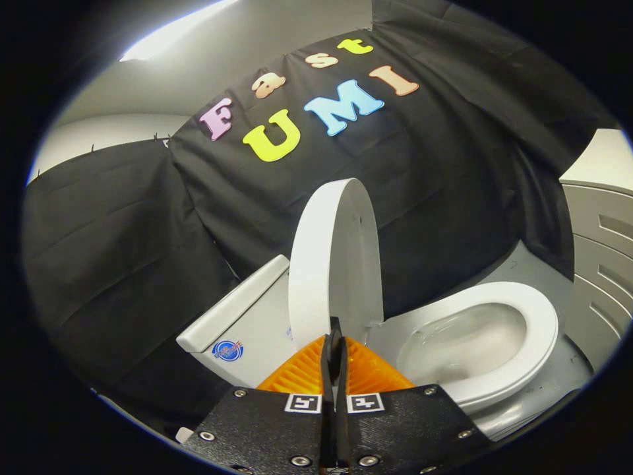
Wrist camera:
(1) Has the tank at [239, 316] got more than 0.2 metres of space between it and the camera?
Solution: Yes
(2) Need depth of the white seat at [514, 330] from the camera. Use m. Leave out the unit.
Solution: 0.230
(3) What's the camera depth reading for the spot at pixel [482, 109] (m)? Leave out the unit.
Solution: 0.621
(4) Need depth of the spot at pixel [450, 186] from the camera. Use m. Leave out the unit.
Solution: 0.885
(5) Which one is more in the foreground, the spot at pixel [159, 218] or the spot at pixel [245, 289]?
Solution: spot at pixel [245, 289]
(6) Depth order question: does the spot at pixel [230, 307] come after the spot at pixel [180, 359] going away from the camera?
Solution: No
(7) Estimate depth: the spot at pixel [320, 171]. Use m. Leave out the unit.
Solution: 1.028
(8) How far from the white seat at [514, 330] is the spot at pixel [320, 171] (m)? Leave out the unit.
Solution: 1.040
